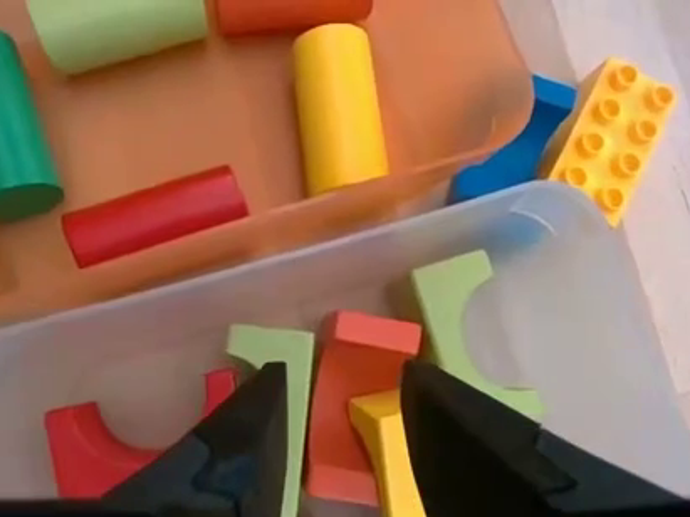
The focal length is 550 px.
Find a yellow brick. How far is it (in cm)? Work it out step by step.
Pixel: (603, 143)
Edge pixels: (570, 119), (648, 158)
Size in the image = √((648 - 570)² + (158 - 119)²) = 87 px
Actual size ≈ 3.4 cm
Distance from the camera = focal length × actual size / size in the image = 550 × 3.4 / 87 = 21.5 cm
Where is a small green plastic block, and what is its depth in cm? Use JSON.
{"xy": [261, 344], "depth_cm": 17.9}
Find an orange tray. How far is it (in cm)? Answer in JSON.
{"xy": [163, 116], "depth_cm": 21.6}
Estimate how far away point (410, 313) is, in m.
0.195
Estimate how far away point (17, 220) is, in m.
0.204
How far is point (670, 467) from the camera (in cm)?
21.5
